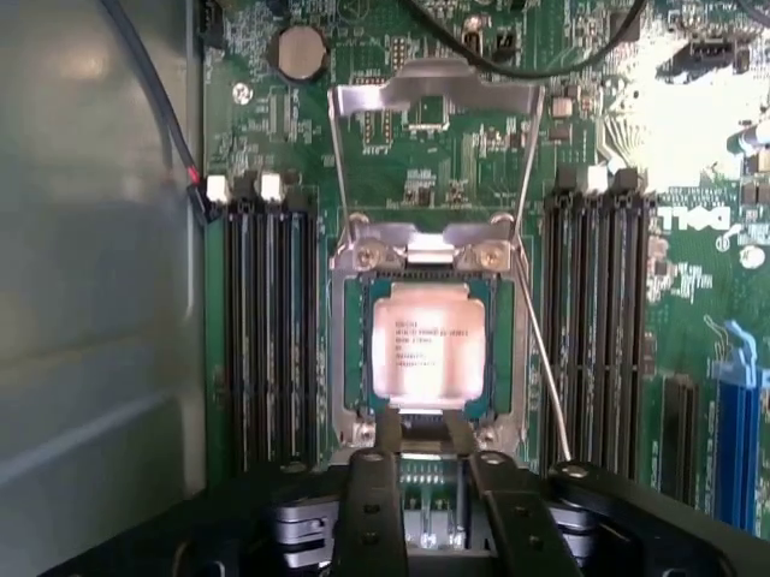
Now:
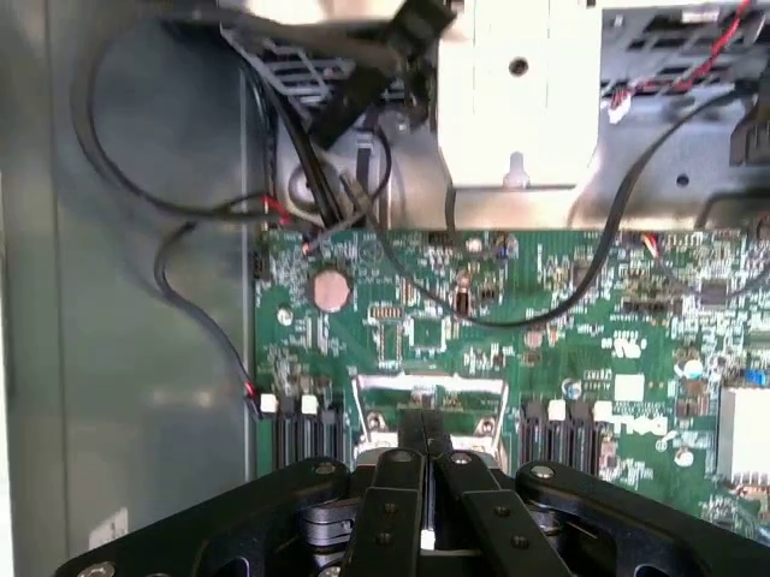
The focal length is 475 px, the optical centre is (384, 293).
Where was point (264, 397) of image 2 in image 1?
[211, 180]
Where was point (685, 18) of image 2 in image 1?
out of view
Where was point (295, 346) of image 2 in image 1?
[255, 133]
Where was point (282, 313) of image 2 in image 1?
[238, 89]
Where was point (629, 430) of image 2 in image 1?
[683, 225]
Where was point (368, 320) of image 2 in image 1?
hidden
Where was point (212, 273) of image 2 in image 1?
out of view
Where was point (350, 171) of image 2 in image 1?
out of view
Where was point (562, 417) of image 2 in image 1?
[602, 187]
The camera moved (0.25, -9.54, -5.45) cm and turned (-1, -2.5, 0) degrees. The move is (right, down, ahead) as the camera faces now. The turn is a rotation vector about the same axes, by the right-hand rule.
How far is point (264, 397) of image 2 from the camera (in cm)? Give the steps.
In image 1: (211, 180)
Lens distortion: small
Without the rotation = (211, 180) rotated by (1, 2.5, 0) degrees = (233, 173)
Shift in y = 173 - 397 = -224 px
Pixels from centre = 173 - 293 = -120 px
Depth = (focal length · move down - pixels from centre · move ahead) / shift = (475 · (-9.54) - (-120) · (-5.45)) / (-224) = (-4531.5 - 654) / (-224) = -5185.5 / (-224) = 23.1 cm
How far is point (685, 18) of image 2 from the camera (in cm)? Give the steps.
In image 1: out of view, so can't triangulate
Estimated depth ≈ 14.7 cm
